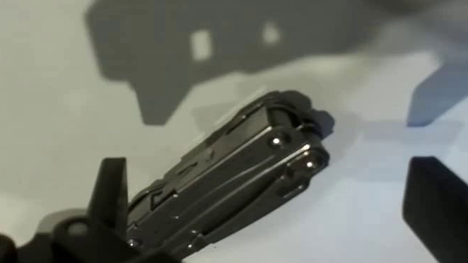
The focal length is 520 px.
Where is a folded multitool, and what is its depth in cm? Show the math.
Position in the image: (230, 187)
Edge pixels: (200, 143), (260, 217)
Apparent span = √((260 − 200)² + (217 − 143)²) = 95 px
True span ≈ 3.4 cm
Distance from the camera = focal length × true span ÷ apparent span = 520 × 3.4 ÷ 95 = 18.6 cm
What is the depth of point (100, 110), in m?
0.18
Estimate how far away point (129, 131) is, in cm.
19.0
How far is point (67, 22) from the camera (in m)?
0.16
